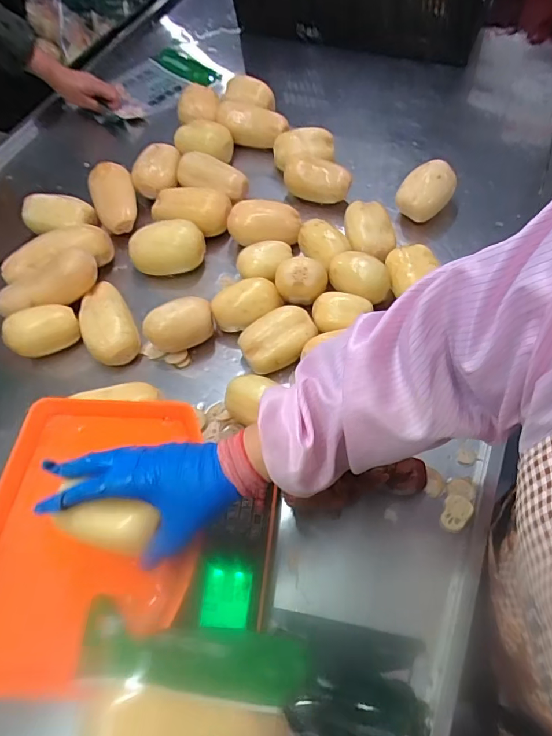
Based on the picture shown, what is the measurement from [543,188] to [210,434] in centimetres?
70.9

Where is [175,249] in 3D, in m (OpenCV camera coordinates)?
(-0.150, -0.182, 0.756)

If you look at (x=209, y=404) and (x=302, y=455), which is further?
(x=209, y=404)

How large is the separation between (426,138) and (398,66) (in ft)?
0.813

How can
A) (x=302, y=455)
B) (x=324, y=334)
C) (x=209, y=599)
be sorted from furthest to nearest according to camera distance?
1. (x=324, y=334)
2. (x=209, y=599)
3. (x=302, y=455)

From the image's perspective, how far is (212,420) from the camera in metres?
0.646

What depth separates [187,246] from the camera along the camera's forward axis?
75.5cm

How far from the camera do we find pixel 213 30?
3.720 feet

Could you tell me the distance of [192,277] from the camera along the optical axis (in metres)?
0.800

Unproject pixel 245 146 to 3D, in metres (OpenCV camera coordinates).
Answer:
(-0.048, -0.431, 0.935)

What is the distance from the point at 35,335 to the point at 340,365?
19.79 inches

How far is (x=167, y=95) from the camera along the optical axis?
1045mm

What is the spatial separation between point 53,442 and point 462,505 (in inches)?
19.51

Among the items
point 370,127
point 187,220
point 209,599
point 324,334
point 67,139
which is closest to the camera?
point 209,599

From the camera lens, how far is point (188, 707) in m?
0.262

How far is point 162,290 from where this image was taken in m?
0.802

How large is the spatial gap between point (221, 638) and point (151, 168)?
0.788m

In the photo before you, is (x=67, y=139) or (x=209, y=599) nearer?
(x=209, y=599)

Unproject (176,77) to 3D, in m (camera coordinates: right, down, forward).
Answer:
(-0.204, -0.629, 1.074)

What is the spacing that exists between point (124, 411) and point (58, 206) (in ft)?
1.483

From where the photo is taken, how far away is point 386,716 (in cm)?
41.4

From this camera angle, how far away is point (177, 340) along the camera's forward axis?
2.234ft
